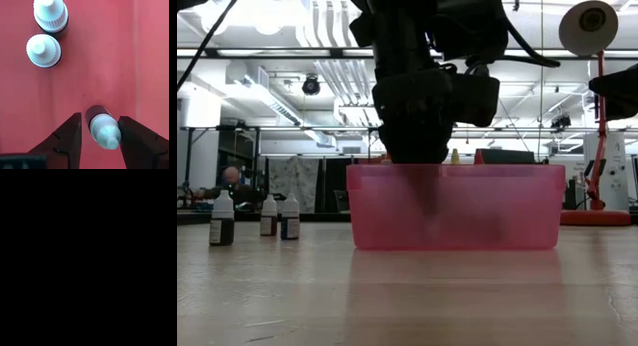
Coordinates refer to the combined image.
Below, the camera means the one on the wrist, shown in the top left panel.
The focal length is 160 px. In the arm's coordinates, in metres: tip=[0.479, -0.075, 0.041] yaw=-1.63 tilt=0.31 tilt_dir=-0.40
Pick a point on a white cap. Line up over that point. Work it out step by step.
White cap: at (103, 128)
Going straight down, the gripper lands at: (102, 120)
Gap right in the image ≈ -0.003 m
Gap up in the image ≈ 0.001 m
Image right, in the arm's axes = (cos(yaw), sin(yaw)) = (cos(-1.63), sin(-1.63)) = (-0.059, -0.998)
Image up, in the arm's axes = (-sin(yaw), cos(yaw)) = (0.998, -0.059)
Move = gap right · image right + gap up · image up = -0.003 · (-0.059, -0.998) + 0.001 · (0.998, -0.059) = (0.001, 0.003) m
Goal = tip + move = (0.479, -0.075) + (0.001, 0.003) = (0.480, -0.072) m
Length of the move = √(0.001² + 0.003²) = 0.003 m
Lined up before moving (within 0.02 m)? 0.003 < 0.02, so yes
